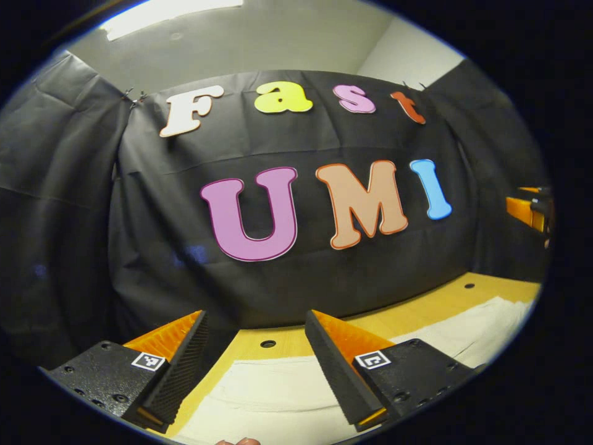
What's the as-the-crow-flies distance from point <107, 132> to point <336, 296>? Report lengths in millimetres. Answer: 1307 mm
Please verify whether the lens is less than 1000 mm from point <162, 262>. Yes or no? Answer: yes
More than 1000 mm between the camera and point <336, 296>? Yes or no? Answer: no
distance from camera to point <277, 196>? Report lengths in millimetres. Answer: 653 mm
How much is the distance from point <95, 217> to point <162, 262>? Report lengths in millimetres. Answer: 365 mm
